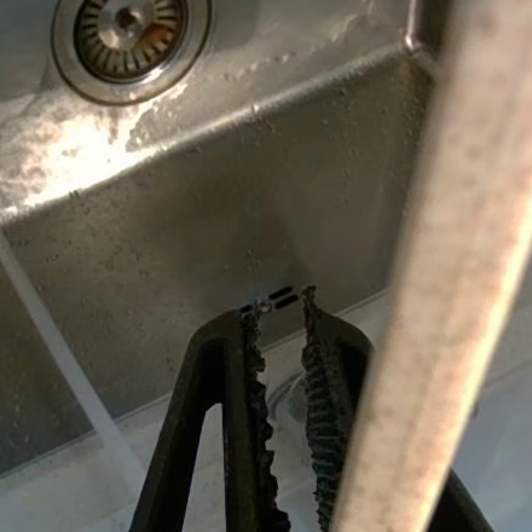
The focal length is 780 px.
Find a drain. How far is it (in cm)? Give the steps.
Pixel: (132, 15)
Opposite edges: (53, 24), (207, 24)
Size in the image = 207 − 53 = 154 px
Real size ≈ 11.2 cm
Depth = focal length × real size ÷ size in the image = 780 × 11.2 ÷ 154 = 56.7 cm
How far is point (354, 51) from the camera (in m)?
0.626
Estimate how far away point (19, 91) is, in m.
0.537
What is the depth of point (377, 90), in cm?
63.1
